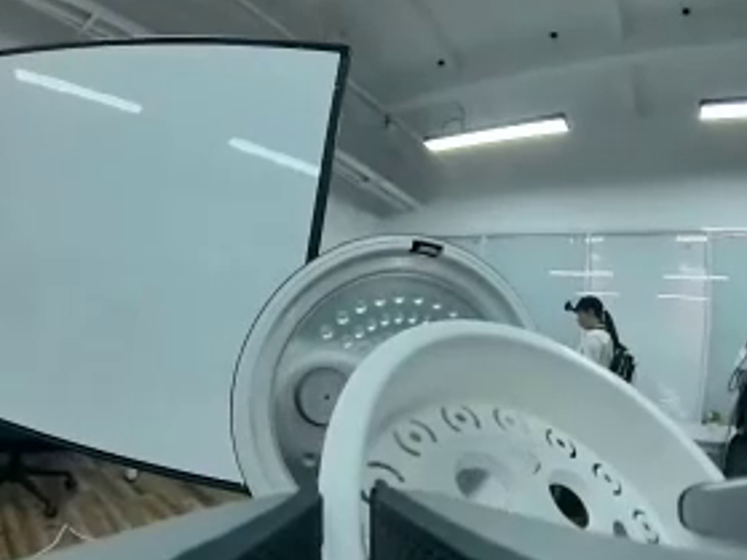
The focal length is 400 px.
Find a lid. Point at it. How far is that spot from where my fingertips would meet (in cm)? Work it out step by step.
Where the fingertips would meet: pixel (365, 479), depth: about 11.0 cm
Lid: pixel (346, 341), depth: about 30.5 cm
Forward = object depth - fingertip depth = 30.5 - 11.0 = 19.5 cm
Right of the fingertips: about -0.1 cm
Down from the fingertips: about -1.7 cm
Distance = sqrt(forward^2 + right^2 + down^2) = sqrt(19.5^2 + (-0.1)^2 + (-1.7)^2) = 19.6 cm
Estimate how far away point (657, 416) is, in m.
0.162
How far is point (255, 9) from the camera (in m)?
2.176
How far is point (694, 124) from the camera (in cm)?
287.7
